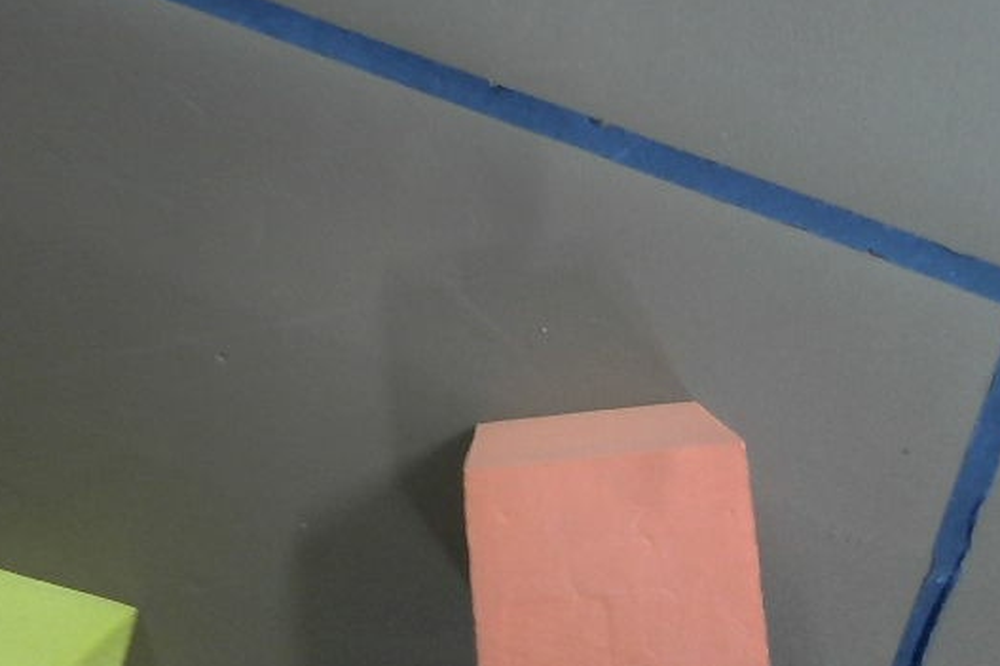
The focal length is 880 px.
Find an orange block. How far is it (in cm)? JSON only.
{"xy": [613, 560], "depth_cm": 18.5}
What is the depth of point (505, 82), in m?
0.253
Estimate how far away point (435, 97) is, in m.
0.253
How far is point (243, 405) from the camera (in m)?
0.251
